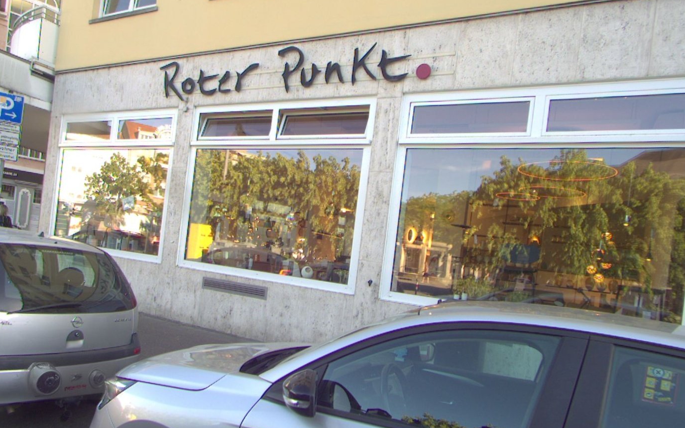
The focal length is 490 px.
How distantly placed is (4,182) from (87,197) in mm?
17644

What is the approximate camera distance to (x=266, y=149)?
24.7 feet

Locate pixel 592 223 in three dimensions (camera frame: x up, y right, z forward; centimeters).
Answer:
(-30, 732, 1537)

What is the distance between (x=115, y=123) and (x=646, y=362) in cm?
935

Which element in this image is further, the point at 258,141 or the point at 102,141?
the point at 102,141

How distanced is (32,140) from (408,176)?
12107mm

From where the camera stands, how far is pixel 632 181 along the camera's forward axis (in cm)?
1237

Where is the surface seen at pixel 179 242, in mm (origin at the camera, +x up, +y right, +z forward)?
(-457, -2740, 8035)

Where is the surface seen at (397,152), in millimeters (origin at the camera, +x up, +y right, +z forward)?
(761, 693, 6578)

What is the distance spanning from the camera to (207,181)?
333 inches

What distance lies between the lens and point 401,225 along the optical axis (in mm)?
6633

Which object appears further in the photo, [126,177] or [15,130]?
[126,177]

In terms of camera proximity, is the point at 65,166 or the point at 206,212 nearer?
the point at 206,212

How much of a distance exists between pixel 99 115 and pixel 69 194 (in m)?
1.88

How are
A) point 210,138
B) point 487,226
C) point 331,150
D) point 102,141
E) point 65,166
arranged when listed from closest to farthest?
point 331,150
point 210,138
point 65,166
point 102,141
point 487,226

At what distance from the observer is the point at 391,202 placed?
6.53m

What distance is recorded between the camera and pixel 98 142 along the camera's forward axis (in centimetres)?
1056

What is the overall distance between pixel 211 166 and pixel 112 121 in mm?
2283

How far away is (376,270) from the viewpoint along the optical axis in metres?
6.49

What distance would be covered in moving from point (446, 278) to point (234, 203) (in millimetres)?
10827

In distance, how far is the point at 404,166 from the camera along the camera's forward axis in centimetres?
654

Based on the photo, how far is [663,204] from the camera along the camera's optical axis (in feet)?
31.3

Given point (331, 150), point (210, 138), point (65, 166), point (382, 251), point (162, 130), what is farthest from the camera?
point (162, 130)
